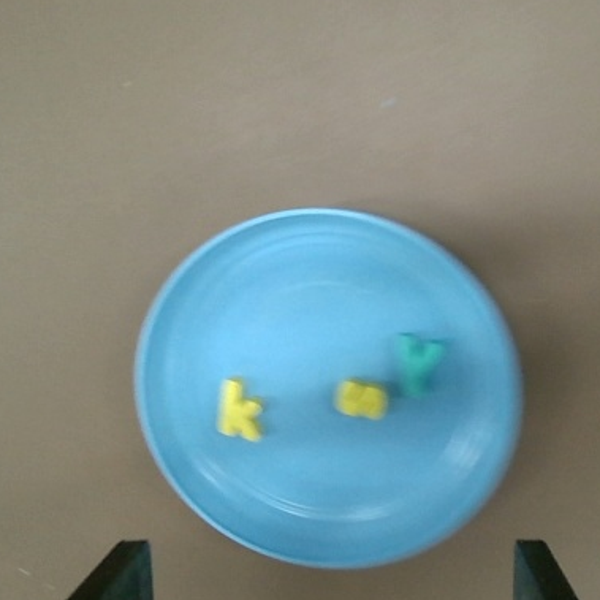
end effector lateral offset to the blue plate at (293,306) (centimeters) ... 3.3 to the left
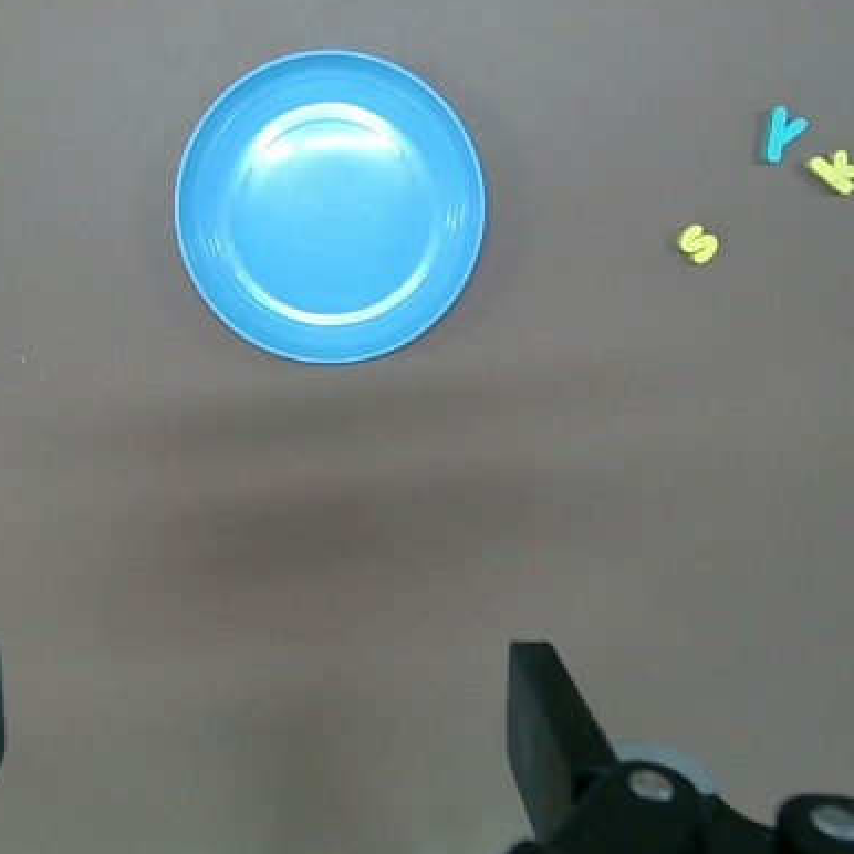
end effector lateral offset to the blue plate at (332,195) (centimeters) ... 2.3 to the right
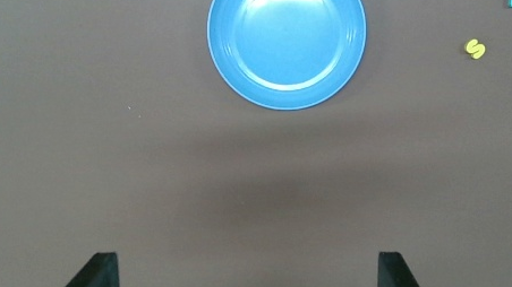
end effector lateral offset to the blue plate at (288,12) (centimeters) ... 2.3 to the right
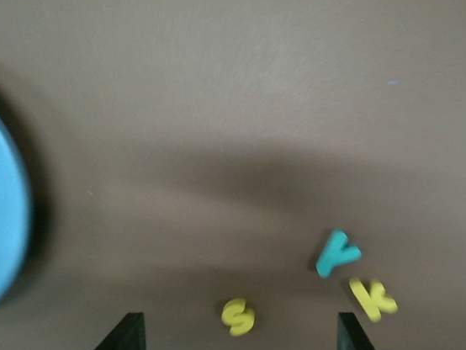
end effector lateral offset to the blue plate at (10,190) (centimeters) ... 15.0 to the left
